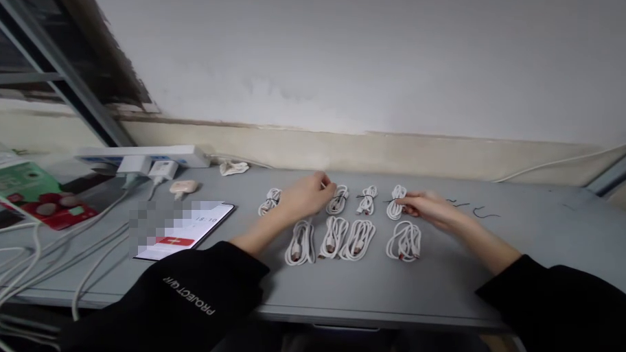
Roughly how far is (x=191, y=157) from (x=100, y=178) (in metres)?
0.23

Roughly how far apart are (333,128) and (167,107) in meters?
0.35

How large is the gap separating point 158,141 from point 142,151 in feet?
0.20

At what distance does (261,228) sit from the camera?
25.8 cm

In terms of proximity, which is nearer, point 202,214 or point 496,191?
point 202,214

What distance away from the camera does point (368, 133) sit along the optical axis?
484 millimetres

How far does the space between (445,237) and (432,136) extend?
11.32 inches

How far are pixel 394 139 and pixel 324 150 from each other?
0.533 ft

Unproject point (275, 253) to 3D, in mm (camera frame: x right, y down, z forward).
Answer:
(-51, 142, 291)

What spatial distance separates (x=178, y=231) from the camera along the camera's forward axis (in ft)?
1.13

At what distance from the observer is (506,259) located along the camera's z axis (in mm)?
216

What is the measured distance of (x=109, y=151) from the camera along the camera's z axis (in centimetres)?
53.8

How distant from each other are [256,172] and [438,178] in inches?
18.19

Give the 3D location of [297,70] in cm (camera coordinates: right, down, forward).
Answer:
(-2.5, -25.6, 44.7)

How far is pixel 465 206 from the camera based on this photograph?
38.5cm

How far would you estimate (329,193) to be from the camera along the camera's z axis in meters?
0.33

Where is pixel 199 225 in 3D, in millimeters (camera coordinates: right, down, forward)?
(-176, 103, 356)

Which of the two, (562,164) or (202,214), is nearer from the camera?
(202,214)

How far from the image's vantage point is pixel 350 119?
1.552 ft

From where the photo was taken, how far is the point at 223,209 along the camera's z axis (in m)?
0.39
